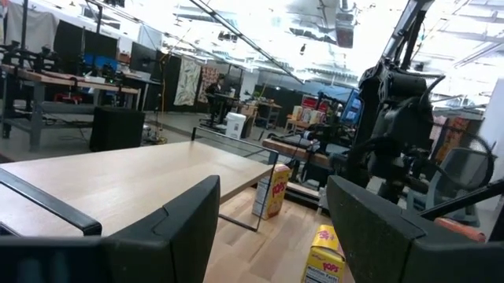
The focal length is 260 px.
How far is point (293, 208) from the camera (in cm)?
71.8
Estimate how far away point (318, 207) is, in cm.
73.8
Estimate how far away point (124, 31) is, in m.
4.507
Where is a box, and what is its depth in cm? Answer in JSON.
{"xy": [272, 200], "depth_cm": 61.1}
